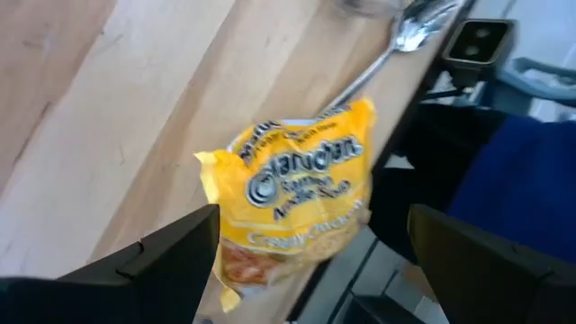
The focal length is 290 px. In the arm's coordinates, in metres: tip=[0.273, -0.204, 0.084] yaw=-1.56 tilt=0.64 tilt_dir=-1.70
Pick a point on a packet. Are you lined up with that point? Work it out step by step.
Packet: at (286, 181)
Where the gripper would land if lowered vertically: (241, 163)
Error right in the image ~ 0.024 m
Error up in the image ~ -0.016 m
Image right, in the arm's axes = (cos(yaw), sin(yaw)) = (cos(-1.56), sin(-1.56)) = (0.011, -1.000)
Image up, in the arm's axes = (-sin(yaw), cos(yaw)) = (1.000, 0.011)
Move = error right * image right + error up * image up = 0.024 * (0.011, -1.000) + (-0.016) * (1.000, 0.011) = (-0.016, -0.024) m
New position = tip + move = (0.273, -0.204) + (-0.016, -0.024) = (0.257, -0.228) m
Distance to move = sqrt((-0.016)**2 + (-0.024)**2) = 0.029 m
Lined up (within 0.02 m)? 0.029 >= 0.02, so no
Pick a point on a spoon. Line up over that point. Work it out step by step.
Spoon: at (418, 22)
Where the gripper would land if lowered vertically: (241, 163)
Error right in the image ~ 0.172 m
Error up in the image ~ 0.069 m
Image right, in the arm's axes = (cos(yaw), sin(yaw)) = (cos(-1.56), sin(-1.56)) = (0.011, -1.000)
Image up, in the arm's axes = (-sin(yaw), cos(yaw)) = (1.000, 0.011)
Move = error right * image right + error up * image up = 0.172 * (0.011, -1.000) + 0.069 * (1.000, 0.011) = (0.071, -0.171) m
New position = tip + move = (0.273, -0.204) + (0.071, -0.171) = (0.344, -0.375) m
Distance to move = sqrt(0.071**2 + (-0.171)**2) = 0.185 m
Lined up before moving (within 0.02 m)? 0.185 >= 0.02, so no
